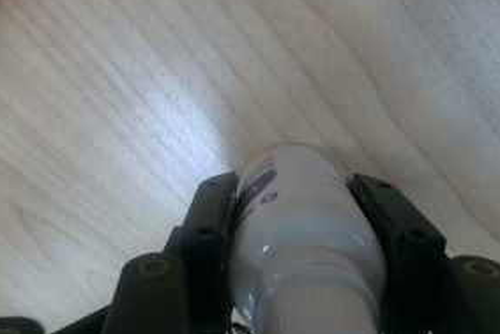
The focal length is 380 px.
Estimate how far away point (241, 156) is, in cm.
11.7
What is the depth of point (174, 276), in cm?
7.1
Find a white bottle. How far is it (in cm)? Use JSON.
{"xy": [306, 273], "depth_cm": 6.6}
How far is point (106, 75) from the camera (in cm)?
11.1
